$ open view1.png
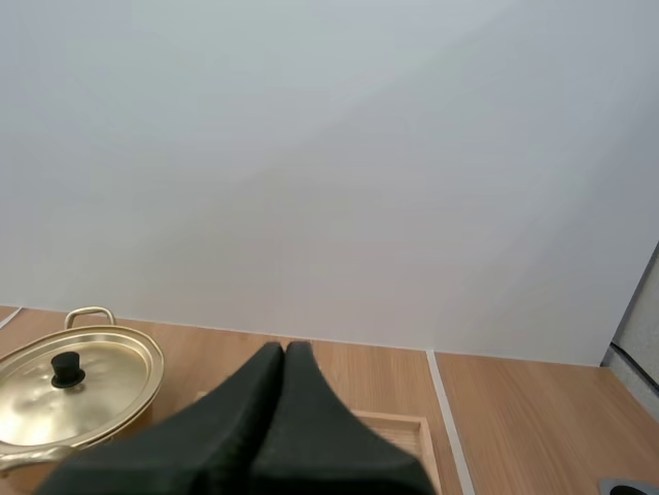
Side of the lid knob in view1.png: left.
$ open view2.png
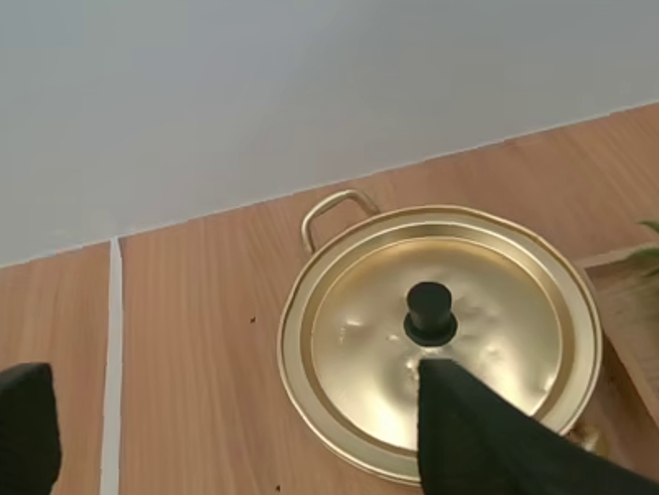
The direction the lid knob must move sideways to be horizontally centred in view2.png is left.
